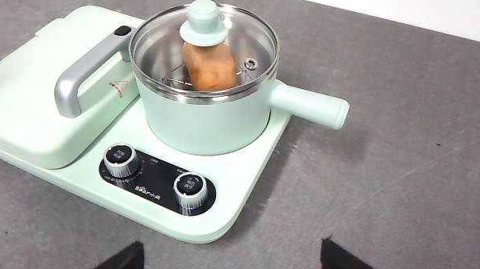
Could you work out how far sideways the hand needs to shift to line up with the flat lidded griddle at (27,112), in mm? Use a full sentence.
The arm's lateral step to align the jaws with the flat lidded griddle at (27,112) is 223 millimeters to the left.
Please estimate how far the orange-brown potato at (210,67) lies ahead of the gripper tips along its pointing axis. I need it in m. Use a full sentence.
Looking down the gripper's axis, the fingertips are behind the orange-brown potato at (210,67) by 0.279 meters.
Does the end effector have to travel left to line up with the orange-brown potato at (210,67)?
yes
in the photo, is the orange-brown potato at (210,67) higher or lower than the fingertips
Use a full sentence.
The orange-brown potato at (210,67) is higher in the photo.
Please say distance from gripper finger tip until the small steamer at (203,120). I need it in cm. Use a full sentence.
Right now, the small steamer at (203,120) is 24.8 centimeters from the gripper tips.
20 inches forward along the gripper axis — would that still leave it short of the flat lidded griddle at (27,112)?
no
